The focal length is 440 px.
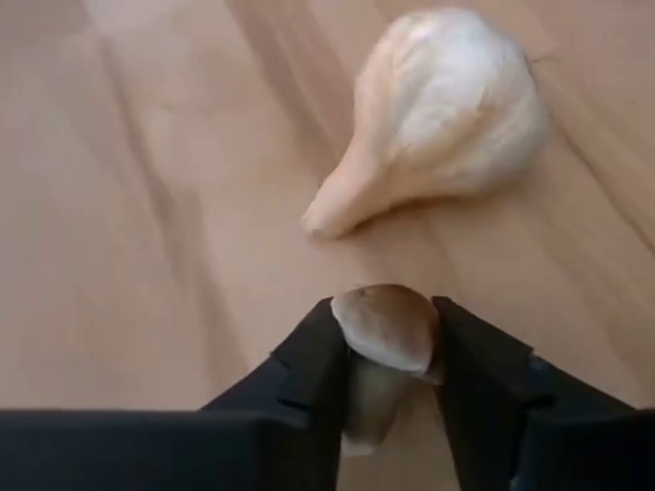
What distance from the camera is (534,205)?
0.398ft

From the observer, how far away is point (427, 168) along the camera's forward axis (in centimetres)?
9.9

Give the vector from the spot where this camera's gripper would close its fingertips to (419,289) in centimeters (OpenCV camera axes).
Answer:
(0.9, -0.9, 0.6)

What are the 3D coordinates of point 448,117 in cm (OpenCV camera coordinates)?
(2.5, -2.6, 9.0)

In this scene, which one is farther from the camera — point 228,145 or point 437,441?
point 228,145

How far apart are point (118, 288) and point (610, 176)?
5.58 inches

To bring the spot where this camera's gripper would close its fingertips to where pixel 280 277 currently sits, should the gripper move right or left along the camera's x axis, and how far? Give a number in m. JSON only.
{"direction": "left", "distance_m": 0.028}

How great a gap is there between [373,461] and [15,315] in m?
0.102

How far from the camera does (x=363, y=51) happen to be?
14.8cm

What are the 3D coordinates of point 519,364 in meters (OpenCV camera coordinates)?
(0.031, 0.019, 0.069)

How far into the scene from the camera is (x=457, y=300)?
4.44 inches

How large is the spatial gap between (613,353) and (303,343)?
0.258 feet

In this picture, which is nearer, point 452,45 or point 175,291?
point 452,45

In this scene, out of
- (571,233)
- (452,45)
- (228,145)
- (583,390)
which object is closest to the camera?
(583,390)

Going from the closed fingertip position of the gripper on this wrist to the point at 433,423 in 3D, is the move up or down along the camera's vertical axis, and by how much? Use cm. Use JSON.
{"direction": "down", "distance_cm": 2.2}

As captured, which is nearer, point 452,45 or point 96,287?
point 452,45

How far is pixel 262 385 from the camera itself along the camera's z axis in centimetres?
6.5

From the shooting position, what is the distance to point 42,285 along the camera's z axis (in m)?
0.125

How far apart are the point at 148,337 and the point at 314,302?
0.145 ft

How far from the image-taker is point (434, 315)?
0.313 feet

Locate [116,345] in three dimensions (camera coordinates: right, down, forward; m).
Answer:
(-0.054, 0.026, 0.116)

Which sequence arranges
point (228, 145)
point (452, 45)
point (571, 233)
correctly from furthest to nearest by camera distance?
point (228, 145)
point (571, 233)
point (452, 45)

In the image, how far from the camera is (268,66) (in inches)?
5.87

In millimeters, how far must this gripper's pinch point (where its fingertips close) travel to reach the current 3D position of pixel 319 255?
27

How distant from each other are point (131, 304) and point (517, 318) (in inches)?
3.98

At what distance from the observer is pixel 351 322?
8.8cm

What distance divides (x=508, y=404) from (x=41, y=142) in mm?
154
